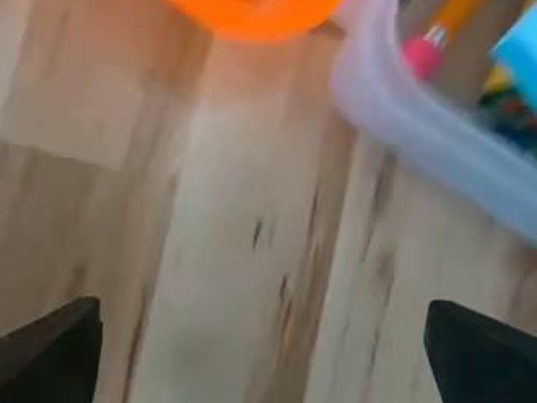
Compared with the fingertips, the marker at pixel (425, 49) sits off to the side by 4.3 centimeters to the right.
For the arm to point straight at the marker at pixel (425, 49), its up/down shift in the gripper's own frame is 5.4 centimeters up.
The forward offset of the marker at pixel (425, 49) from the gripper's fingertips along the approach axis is 5.5 centimeters.
